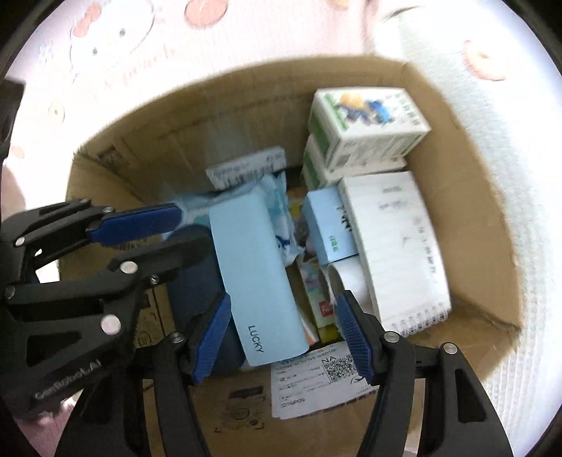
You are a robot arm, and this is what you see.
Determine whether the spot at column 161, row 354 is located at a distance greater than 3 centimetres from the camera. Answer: yes
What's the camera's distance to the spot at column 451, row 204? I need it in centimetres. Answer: 15.0 centimetres
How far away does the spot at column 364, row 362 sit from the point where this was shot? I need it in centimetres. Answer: 6.9 centimetres
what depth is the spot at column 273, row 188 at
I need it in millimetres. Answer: 237 millimetres
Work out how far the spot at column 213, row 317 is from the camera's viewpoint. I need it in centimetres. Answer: 8.7 centimetres
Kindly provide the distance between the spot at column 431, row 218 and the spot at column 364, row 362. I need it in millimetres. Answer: 175 millimetres
